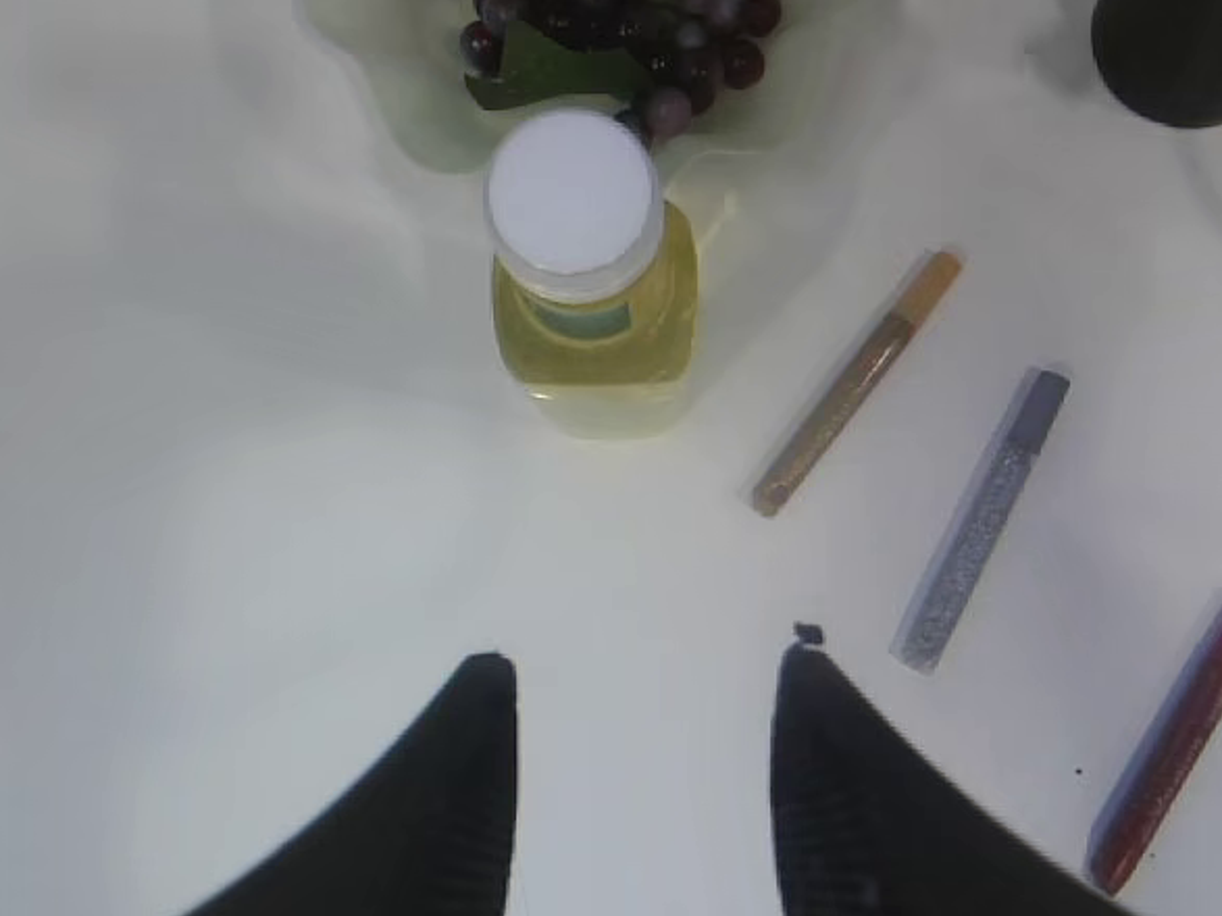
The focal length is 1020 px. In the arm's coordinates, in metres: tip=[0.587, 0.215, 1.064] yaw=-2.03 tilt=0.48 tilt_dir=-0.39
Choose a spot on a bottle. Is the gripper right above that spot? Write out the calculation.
Bottle: at (586, 259)
Where the gripper would land: (660, 613)
Offset right in the picture: about -0.016 m
Offset up in the picture: about 0.086 m
Picture right, in the arm's axes = (cos(yaw), sin(yaw)) = (cos(-2.03), sin(-2.03)) = (-0.443, -0.896)
Picture up, in the arm's axes = (-sin(yaw), cos(yaw)) = (0.896, -0.443)
Move = offset right * picture right + offset up * picture up = -0.016 * (-0.443, -0.896) + 0.086 * (0.896, -0.443) = (0.084, -0.024) m
New position = tip + move = (0.587, 0.215) + (0.084, -0.024) = (0.671, 0.191) m
Distance to move = sqrt(0.084^2 + (-0.024)^2) = 0.087 m
Lined up (within 0.02 m)? 0.087 >= 0.02, so no
